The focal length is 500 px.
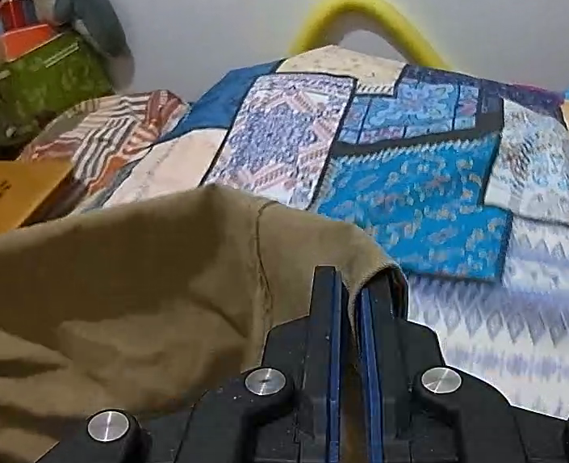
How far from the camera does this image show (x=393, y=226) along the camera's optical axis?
0.48m

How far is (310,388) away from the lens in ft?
0.27

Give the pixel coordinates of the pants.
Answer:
(98, 297)

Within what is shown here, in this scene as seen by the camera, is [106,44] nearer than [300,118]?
No

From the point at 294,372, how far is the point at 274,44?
5.368 feet

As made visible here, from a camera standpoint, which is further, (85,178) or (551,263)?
(85,178)

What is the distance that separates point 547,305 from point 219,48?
5.061 feet

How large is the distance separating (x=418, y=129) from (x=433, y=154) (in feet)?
0.25

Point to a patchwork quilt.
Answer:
(422, 192)

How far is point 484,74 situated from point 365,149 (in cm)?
100.1

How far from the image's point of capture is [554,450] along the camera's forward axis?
64mm

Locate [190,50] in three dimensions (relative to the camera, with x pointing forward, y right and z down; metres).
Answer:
(1.698, -0.351, -0.642)

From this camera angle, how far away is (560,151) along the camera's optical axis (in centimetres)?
52.0

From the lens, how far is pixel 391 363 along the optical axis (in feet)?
0.29

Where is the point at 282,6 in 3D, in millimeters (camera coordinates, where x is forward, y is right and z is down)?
(1490, -19, -721)

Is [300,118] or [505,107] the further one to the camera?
[300,118]

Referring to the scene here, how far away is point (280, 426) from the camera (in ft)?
0.25

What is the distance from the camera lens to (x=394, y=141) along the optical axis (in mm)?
643

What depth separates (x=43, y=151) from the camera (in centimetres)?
109.3
